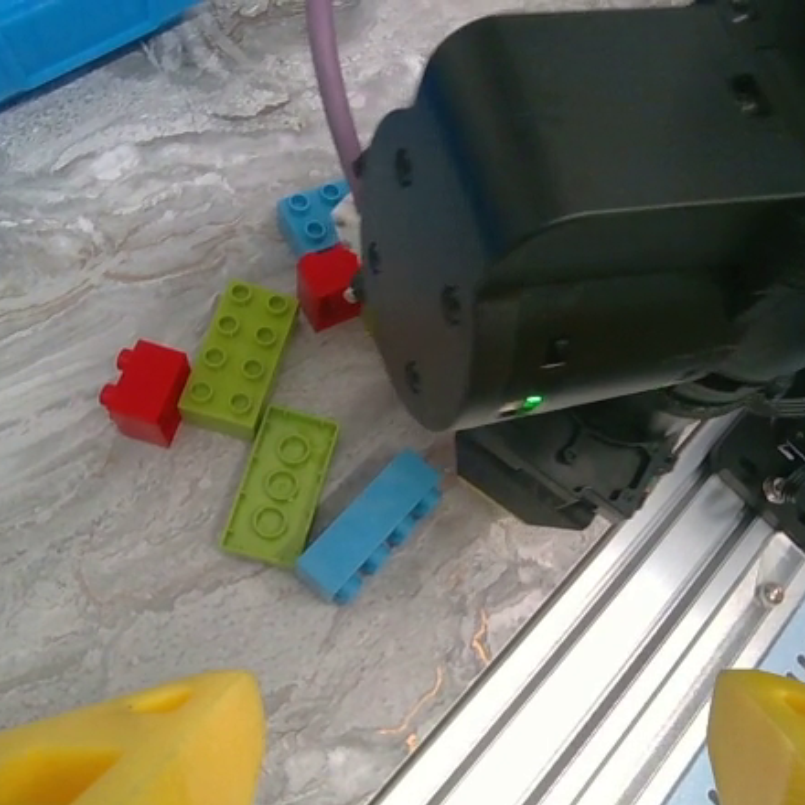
> If this image loads line by line from the top down, which of the green brick at x=236, y=361 or the light blue brick at x=379, y=520 appears on screen first? Return JSON.
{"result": "the green brick"}
> Does the light blue brick at x=379, y=520 sit sideways between the green brick at x=236, y=361 and the image's right edge? Return JSON.
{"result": "yes"}
> With pixel x growing to the right, is the x of the light blue brick at x=379, y=520 minus the x of the green brick at x=236, y=361 negative or positive? Return JSON.
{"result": "positive"}
> If the screen darkens row by row starting at the bottom, which of the light blue brick at x=379, y=520 or the green brick at x=236, y=361 goes dark first? Return JSON.
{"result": "the light blue brick"}
